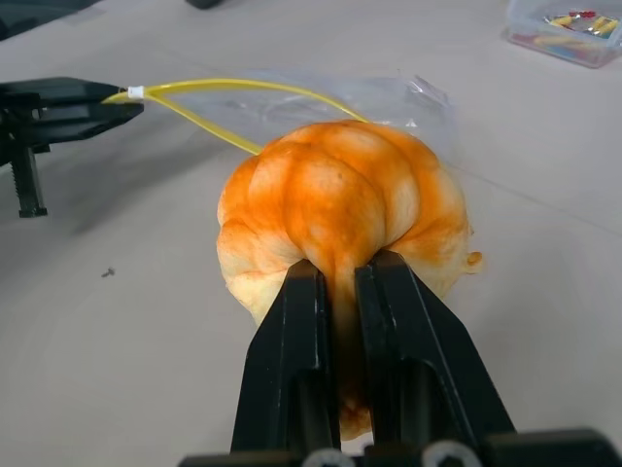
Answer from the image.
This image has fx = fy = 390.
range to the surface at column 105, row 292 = 9 in
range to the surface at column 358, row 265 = 3 in
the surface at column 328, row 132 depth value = 4 in
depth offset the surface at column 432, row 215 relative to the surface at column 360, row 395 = 1 in
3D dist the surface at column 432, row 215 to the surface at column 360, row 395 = 2 in
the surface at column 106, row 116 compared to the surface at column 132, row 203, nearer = The surface at column 106, row 116
